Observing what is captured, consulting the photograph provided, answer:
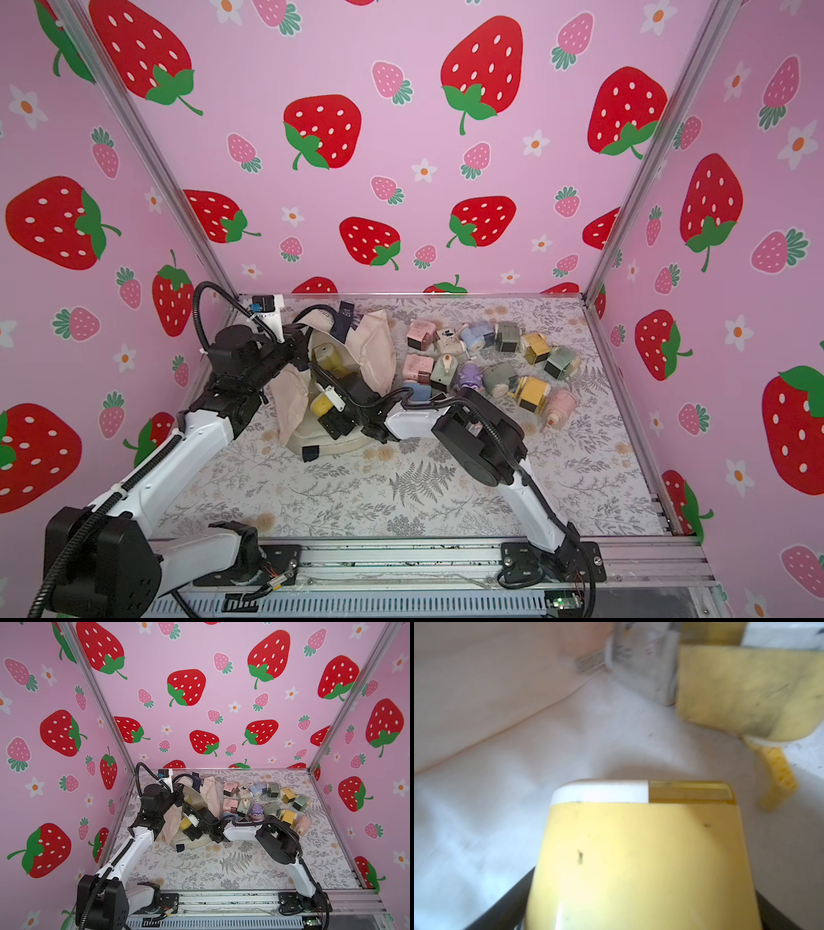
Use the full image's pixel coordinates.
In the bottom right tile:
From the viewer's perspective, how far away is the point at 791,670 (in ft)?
0.260

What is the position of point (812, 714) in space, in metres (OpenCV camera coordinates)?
(0.105, -0.031, 0.086)

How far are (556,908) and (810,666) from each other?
0.141m

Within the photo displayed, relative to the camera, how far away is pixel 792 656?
7.6 cm

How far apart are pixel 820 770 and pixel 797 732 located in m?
0.056

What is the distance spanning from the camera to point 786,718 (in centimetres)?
9.2

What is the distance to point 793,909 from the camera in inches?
3.64

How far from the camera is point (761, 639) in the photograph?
3.15 inches

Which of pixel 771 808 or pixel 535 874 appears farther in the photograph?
pixel 771 808

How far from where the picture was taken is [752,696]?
0.095 m

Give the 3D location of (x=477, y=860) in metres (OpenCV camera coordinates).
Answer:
(-0.078, 0.044, 0.101)

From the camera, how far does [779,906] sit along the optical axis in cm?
9.3

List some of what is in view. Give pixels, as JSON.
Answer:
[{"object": "yellow sharpener", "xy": [642, 856]}]

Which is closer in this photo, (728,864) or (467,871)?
(728,864)

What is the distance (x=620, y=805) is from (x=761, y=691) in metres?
0.100

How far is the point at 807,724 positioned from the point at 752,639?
0.055 m

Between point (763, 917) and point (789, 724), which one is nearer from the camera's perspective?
point (763, 917)

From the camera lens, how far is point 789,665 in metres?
0.078
